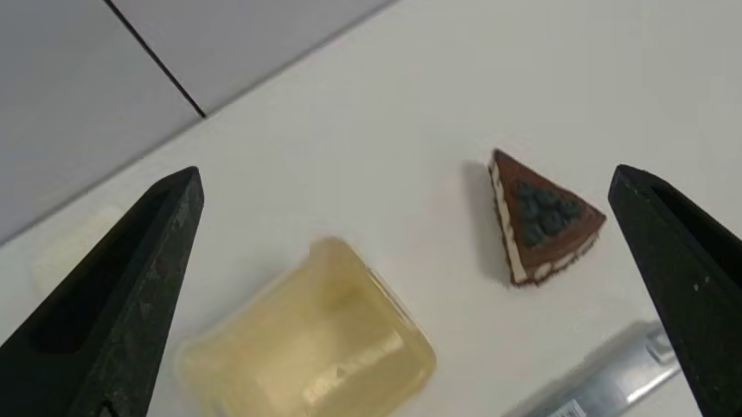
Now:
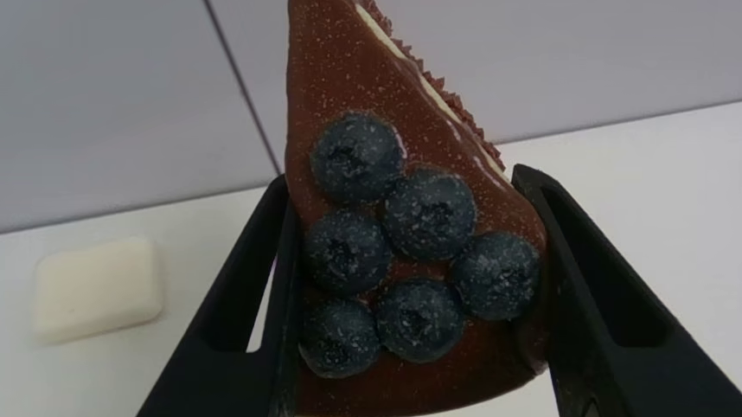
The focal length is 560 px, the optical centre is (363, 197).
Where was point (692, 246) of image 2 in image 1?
[558, 57]
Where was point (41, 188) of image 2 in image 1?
[31, 202]
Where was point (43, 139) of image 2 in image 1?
[24, 155]
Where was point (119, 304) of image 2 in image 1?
hidden
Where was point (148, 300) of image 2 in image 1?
hidden
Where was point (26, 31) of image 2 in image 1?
out of view
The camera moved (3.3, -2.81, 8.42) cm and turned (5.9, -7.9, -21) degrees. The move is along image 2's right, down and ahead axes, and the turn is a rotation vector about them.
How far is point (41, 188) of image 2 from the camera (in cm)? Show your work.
Match in image 1: (31, 202)
Lens distortion: small
Corrected for the turn = (31, 202) rotated by (-5.9, 7.9, 21) degrees = (136, 159)
Parallax in x = 136 - 41 = 95 px
Pixels from centre = 136 - 363 = -227 px
Depth = (focal length · move right - pixels from centre · move ahead) / parallax = (560 · 3.3 - (-227) · 8.42) / 95 = (1848 - (-1911.34)) / 95 = 3759.34 / 95 = 39.6 cm
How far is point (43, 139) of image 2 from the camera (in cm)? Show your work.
Match in image 1: (24, 155)
Lens distortion: small
Corrected for the turn = (24, 155) rotated by (-5.9, 7.9, 21) degrees = (148, 116)
Parallax in x = 148 - 43 = 105 px
Pixels from centre = 148 - 363 = -215 px
Depth = (focal length · move right - pixels from centre · move ahead) / parallax = (560 · 3.3 - (-215) · 8.42) / 105 = (1848 - (-1810.3)) / 105 = 3658.3 / 105 = 34.8 cm
